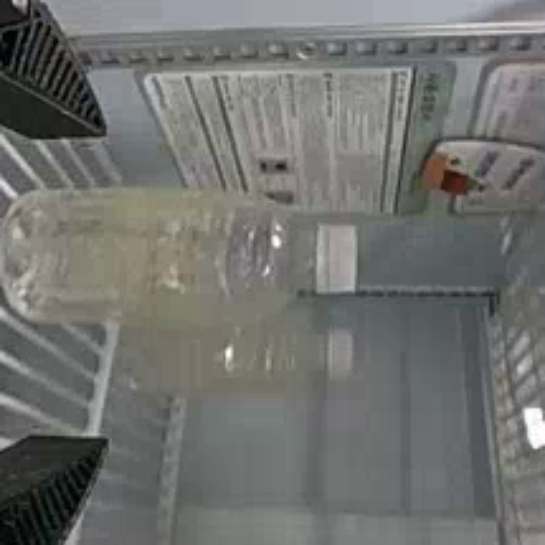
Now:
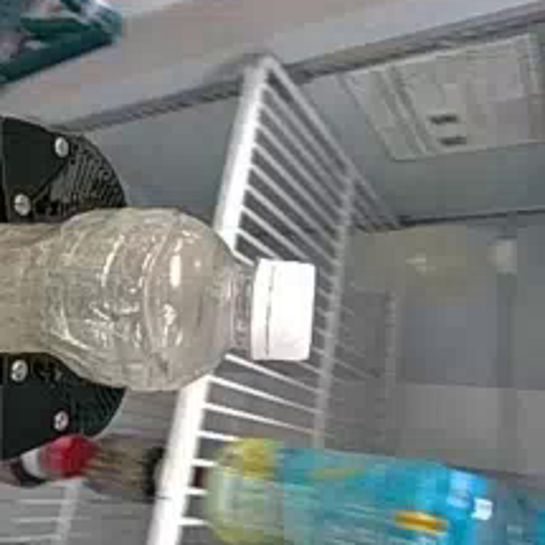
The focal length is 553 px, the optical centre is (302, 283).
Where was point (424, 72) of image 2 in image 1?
[261, 93]
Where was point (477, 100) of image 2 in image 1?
[322, 146]
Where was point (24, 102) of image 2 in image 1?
out of view
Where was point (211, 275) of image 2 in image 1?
moved
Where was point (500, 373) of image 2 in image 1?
[311, 493]
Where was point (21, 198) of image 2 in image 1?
moved
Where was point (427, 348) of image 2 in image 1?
[220, 458]
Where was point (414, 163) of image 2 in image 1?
hidden
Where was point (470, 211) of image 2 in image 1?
hidden
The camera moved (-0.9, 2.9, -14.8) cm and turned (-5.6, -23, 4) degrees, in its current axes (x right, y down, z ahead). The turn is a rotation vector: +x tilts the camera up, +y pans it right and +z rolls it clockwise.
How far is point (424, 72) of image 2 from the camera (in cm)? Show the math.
Match in image 1: (261, 93)
Lens distortion: small
With the camera's turn undone = (261, 93) rotated by (5.6, 23, -4) degrees = (476, 14)
Disparity in y = 14 - 72 = -58 px
Pixels from centre = 14 - 283 = -269 px
Depth = (focal length × move down - pixels from centre × move ahead) / disparity = (553 × 2.9 - (-269) × (-14.8)) / (-58) = (1603.7 - 3981.2) / (-58) = -2377.5 / (-58) = 41.0 cm
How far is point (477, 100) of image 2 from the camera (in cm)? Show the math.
Match in image 1: (322, 146)
Lens distortion: small
With the camera's turn undone = (322, 146) rotated by (5.6, 23, -4) degrees = (552, 59)
Disparity in x = 552 - 477 = 75 px
Pixels from centre = 552 - 302 = 250 px
Depth = (focal length × move right - pixels from centre × move ahead) / disparity = (553 × (-0.9) - 250 × (-14.8)) / 75 = (-497.7 - (-3700)) / 75 = 3202.3 / 75 = 42.7 cm
